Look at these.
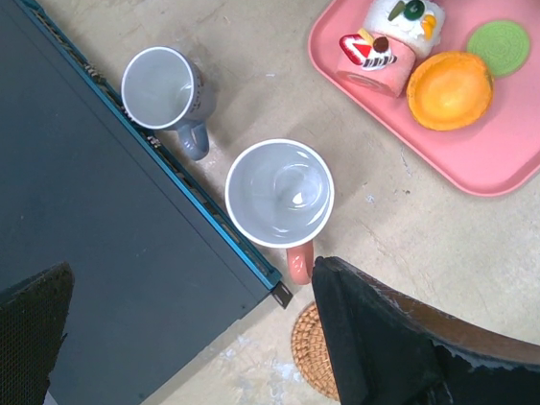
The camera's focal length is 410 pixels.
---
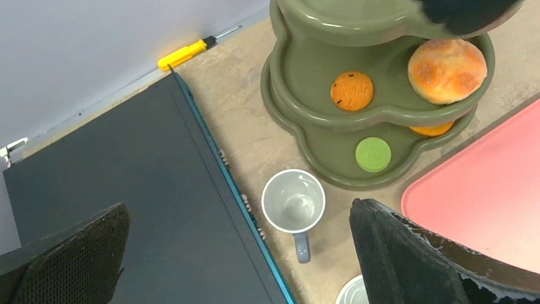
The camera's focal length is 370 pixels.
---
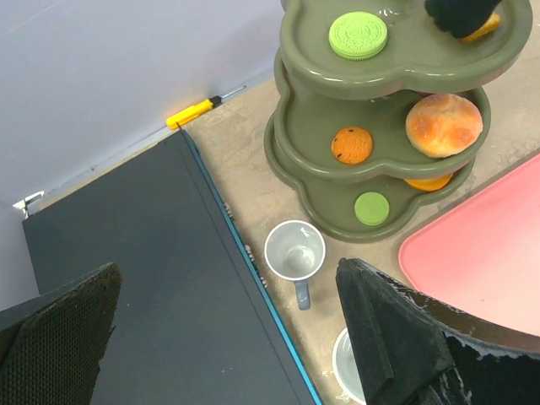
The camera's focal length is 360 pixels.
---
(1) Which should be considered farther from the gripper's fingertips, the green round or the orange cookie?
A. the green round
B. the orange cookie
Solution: B. the orange cookie
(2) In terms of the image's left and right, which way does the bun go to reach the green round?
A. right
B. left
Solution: B. left
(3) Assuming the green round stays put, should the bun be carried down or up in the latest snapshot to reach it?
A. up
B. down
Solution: A. up
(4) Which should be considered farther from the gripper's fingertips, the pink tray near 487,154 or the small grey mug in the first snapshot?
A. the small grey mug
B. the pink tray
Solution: B. the pink tray
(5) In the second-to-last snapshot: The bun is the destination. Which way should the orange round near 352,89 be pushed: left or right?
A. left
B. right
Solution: B. right
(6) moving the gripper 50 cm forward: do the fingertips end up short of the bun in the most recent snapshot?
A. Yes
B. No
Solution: B. No
